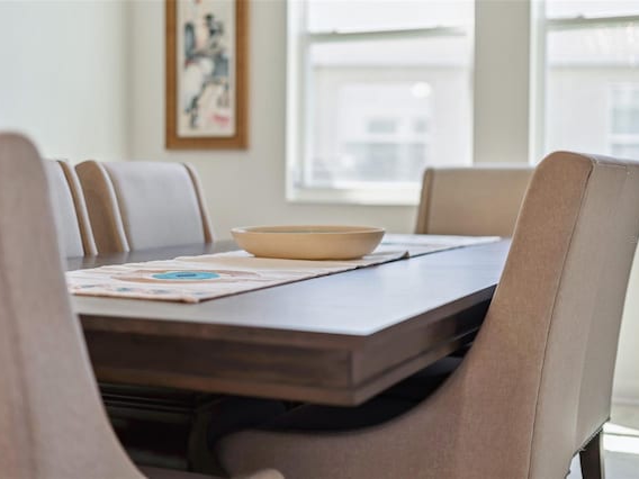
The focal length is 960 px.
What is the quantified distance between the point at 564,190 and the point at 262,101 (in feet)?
10.6

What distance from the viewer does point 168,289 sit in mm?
1366

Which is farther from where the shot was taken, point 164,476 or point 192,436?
point 192,436

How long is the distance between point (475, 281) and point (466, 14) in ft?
9.42

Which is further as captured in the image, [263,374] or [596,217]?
[596,217]

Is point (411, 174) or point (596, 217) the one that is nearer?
point (596, 217)

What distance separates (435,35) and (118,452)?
11.8ft

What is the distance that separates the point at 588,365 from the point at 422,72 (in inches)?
104

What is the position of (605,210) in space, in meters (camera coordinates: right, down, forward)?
(0.48, -0.05, 1.59)

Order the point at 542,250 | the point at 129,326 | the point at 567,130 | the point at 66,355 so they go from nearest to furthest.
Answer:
the point at 66,355 < the point at 129,326 < the point at 542,250 < the point at 567,130

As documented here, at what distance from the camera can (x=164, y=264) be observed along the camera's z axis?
1840 millimetres

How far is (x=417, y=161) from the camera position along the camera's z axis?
440 centimetres

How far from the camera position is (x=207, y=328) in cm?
106

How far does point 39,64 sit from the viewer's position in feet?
13.8

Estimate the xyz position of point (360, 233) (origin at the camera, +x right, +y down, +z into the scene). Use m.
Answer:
(0.08, -0.01, 1.92)

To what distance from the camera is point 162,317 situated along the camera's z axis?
3.62 feet

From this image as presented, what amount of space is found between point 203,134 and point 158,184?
5.82ft

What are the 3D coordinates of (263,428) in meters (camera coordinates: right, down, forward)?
(-0.09, 0.31, 1.56)

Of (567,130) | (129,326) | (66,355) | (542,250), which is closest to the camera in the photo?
(66,355)

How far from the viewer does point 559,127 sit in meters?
4.11

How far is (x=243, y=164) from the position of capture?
15.0 feet

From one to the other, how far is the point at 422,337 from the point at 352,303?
110mm

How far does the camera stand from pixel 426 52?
4.35 m
